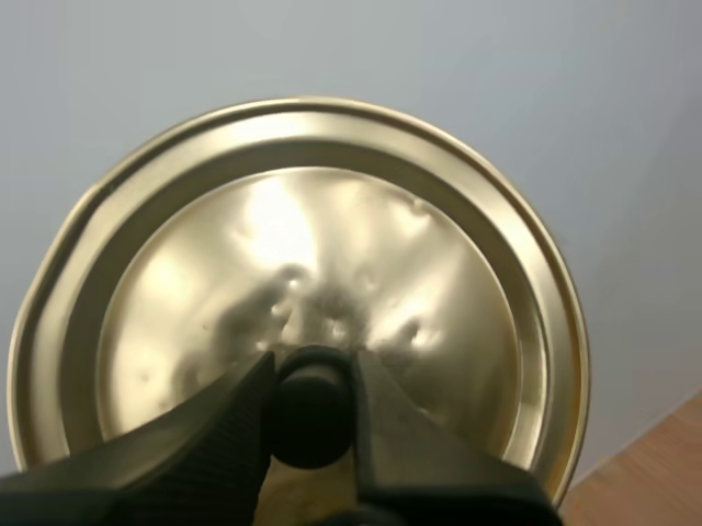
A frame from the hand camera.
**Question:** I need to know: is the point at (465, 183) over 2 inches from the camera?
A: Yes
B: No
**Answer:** A

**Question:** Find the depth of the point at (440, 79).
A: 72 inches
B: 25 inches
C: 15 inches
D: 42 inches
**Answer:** C

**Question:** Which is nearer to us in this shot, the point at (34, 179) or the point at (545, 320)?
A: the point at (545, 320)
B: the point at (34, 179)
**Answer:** A

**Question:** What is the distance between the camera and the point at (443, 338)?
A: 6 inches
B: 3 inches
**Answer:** A

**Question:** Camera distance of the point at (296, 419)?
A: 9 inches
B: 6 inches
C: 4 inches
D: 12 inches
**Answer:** C

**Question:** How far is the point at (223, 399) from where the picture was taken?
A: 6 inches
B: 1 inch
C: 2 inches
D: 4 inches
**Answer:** D

